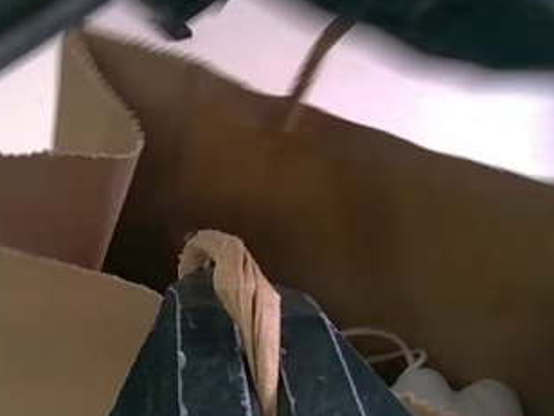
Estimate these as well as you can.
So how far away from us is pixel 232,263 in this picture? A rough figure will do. about 8 cm
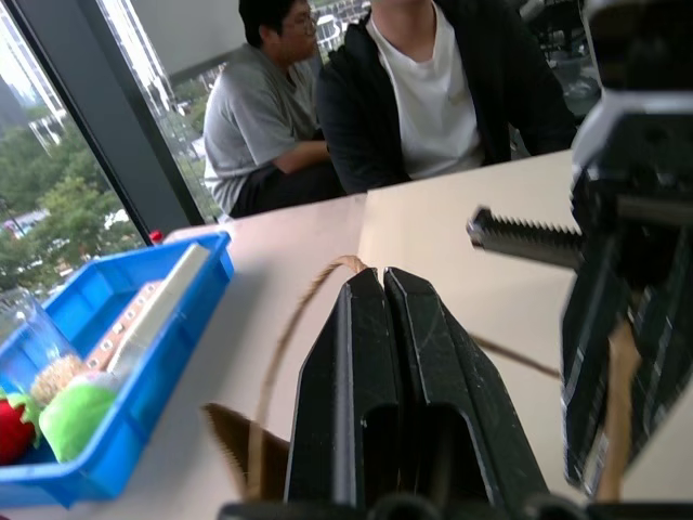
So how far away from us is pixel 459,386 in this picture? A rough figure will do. about 6 cm
